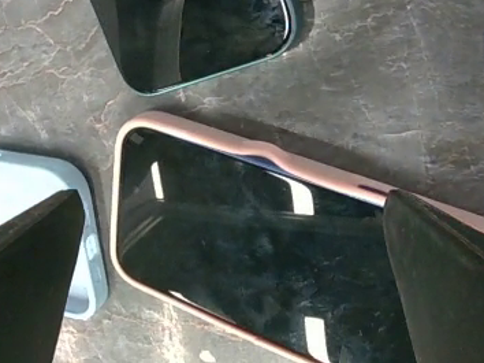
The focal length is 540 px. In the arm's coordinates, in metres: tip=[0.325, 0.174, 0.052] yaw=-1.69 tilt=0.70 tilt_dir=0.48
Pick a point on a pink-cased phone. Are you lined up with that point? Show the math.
Pink-cased phone: pixel (353, 185)
Spot straight below the gripper: (270, 168)
Gap right in the image ≈ 0.027 m
Gap up in the image ≈ -0.002 m
Image right, in the arm's axes = (cos(yaw), sin(yaw)) = (cos(-1.69), sin(-1.69)) = (-0.119, -0.993)
Image up, in the arm's axes = (-sin(yaw), cos(yaw)) = (0.993, -0.119)
Move = gap right × image right + gap up × image up = 0.027 × (-0.119, -0.993) + (-0.002) × (0.993, -0.119) = (-0.005, -0.027) m
Goal = tip + move = (0.325, 0.174) + (-0.005, -0.027) = (0.320, 0.147) m
Length of the move = √((-0.005)² + (-0.027)²) = 0.027 m
Lined up (within 0.02 m)? 0.027 ≥ 0.02, so no
